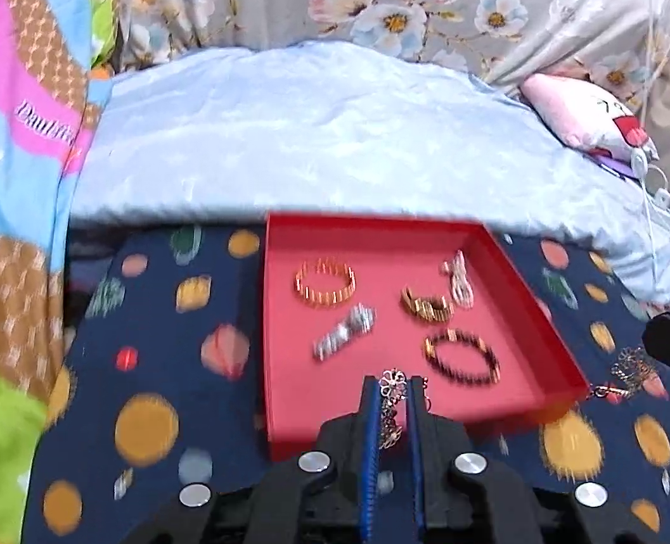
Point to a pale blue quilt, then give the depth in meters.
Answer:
[329, 140], 0.584 meters

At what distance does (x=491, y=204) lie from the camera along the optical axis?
1.655 ft

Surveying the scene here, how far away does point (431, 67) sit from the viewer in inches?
42.10

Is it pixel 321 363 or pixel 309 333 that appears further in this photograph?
pixel 309 333

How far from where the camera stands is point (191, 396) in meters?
0.275

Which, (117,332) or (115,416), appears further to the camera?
(117,332)

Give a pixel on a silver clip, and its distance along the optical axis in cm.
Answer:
(457,278), 40.2 cm

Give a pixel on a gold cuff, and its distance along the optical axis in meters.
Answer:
(426, 306), 0.361 meters

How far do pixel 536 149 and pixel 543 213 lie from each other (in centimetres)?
37.4

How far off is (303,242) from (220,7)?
36.14 inches

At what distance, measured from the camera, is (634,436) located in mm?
264

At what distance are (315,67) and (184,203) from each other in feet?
2.354

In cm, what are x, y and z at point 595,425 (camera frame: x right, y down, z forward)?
(23.1, 14.0, 27.5)

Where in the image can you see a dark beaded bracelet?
(463, 359)

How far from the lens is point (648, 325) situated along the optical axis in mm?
123

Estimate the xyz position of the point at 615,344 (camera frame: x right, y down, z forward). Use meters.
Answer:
(0.322, 0.083, 0.360)

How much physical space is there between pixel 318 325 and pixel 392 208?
18.2 centimetres

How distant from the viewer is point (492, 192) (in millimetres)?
536

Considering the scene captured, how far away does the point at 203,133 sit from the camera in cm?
54.8

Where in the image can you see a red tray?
(526, 318)

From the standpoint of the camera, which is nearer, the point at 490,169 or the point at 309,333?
the point at 309,333

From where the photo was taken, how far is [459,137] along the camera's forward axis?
0.713 meters

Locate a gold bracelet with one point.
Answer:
(324,283)
